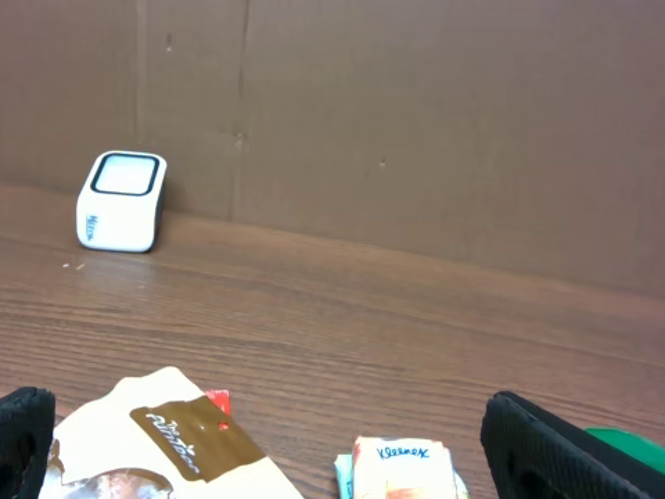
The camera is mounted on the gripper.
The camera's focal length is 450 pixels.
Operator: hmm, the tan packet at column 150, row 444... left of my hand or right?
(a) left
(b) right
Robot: a
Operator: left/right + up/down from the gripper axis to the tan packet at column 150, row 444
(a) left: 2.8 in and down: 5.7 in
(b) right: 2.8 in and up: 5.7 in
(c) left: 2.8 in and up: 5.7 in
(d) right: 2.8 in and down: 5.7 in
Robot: a
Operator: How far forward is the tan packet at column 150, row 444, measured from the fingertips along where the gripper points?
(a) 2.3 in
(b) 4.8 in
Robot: b
